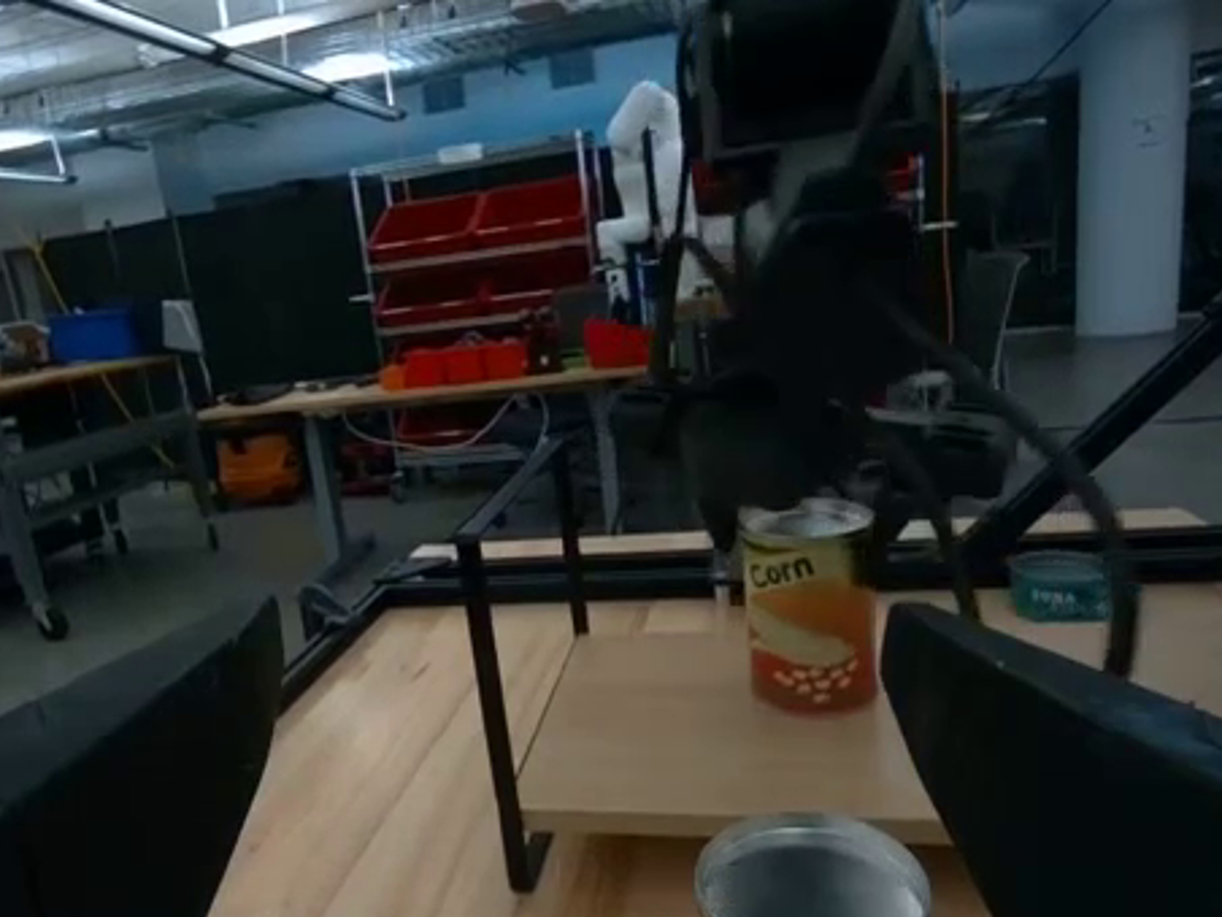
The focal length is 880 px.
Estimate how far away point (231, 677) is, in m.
0.088
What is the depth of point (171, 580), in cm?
390.7
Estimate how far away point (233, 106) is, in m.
4.819
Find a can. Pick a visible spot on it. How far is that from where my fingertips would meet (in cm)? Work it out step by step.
Where the fingertips would meet: at (606, 648), depth ≈ 11.0 cm
Can: at (809, 883), depth ≈ 26.6 cm
Ahead = object depth - fingertip depth = 26.6 - 11.0 = 15.6 cm
Right of the fingertips ≈ 7.7 cm
Down from the fingertips ≈ 9.9 cm
Distance = sqrt(ahead^2 + right^2 + down^2) = sqrt(15.6^2 + 7.7^2 + 9.9^2) = 20.0 cm
